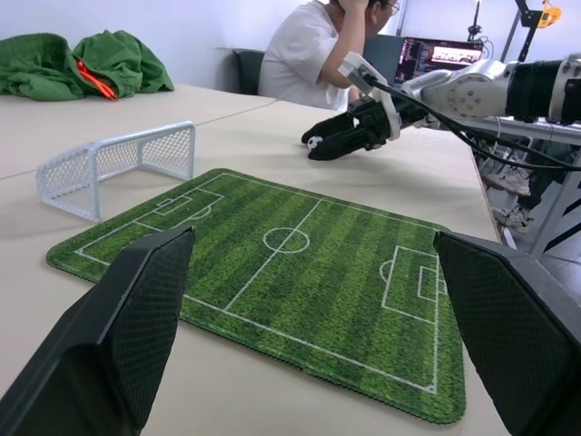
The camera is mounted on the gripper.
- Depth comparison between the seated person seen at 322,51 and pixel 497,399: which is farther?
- the seated person seen at 322,51
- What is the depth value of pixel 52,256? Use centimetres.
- 20.8 centimetres
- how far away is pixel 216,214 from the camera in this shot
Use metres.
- 0.280 metres
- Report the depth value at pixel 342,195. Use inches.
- 13.7 inches
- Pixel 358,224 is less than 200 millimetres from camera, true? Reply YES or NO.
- NO
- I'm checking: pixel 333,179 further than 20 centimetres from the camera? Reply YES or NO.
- YES
